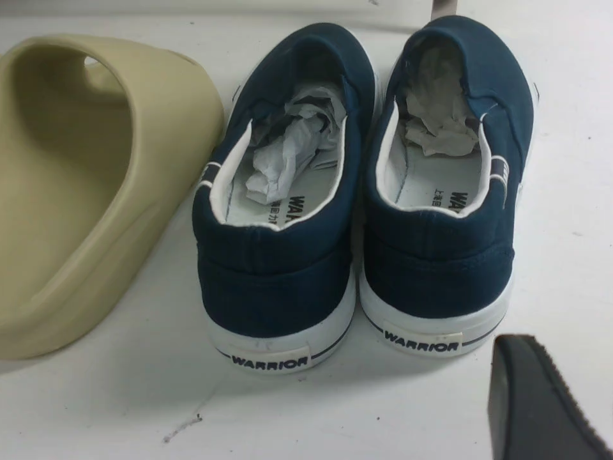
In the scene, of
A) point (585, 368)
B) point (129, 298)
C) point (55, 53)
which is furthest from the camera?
point (55, 53)

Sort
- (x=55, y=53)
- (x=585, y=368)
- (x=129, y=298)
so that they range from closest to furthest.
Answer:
(x=585, y=368), (x=129, y=298), (x=55, y=53)

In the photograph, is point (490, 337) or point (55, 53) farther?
point (55, 53)

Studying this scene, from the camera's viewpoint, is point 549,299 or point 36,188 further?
point 36,188

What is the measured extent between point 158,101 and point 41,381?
0.154 meters

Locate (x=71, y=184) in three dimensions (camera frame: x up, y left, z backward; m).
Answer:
(0.025, 0.131, -0.332)

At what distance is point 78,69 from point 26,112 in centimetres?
4.3

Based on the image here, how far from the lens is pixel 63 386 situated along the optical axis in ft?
0.844

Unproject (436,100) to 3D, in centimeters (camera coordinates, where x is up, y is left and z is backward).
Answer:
(7.0, -7.1, -31.3)

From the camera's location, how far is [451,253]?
215 millimetres

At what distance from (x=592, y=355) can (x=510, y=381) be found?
6.97 inches

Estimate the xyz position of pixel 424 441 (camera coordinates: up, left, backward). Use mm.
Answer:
(-84, -46, -226)

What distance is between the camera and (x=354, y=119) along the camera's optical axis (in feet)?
0.922

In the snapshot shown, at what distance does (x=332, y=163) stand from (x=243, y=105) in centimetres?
6.0

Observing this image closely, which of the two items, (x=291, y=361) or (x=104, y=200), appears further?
(x=104, y=200)

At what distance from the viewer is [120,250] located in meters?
0.286

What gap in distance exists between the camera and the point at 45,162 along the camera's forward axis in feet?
1.113

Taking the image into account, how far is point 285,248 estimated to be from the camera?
212 millimetres

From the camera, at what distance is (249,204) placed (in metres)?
0.309

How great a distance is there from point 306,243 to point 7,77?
0.208 meters

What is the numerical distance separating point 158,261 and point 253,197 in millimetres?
60

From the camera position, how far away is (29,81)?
33.9 cm

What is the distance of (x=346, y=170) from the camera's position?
251mm
